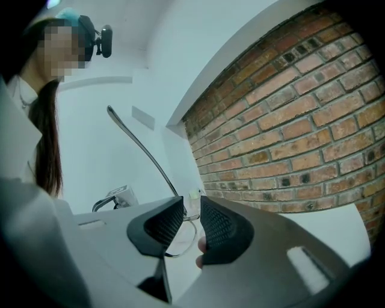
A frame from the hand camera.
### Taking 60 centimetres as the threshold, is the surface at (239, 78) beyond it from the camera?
Nope

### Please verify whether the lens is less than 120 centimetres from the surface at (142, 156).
Yep

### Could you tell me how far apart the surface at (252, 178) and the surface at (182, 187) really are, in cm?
44.6 centimetres

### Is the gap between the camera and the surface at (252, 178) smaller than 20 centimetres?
Nope

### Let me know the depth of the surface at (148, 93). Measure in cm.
69.2 centimetres

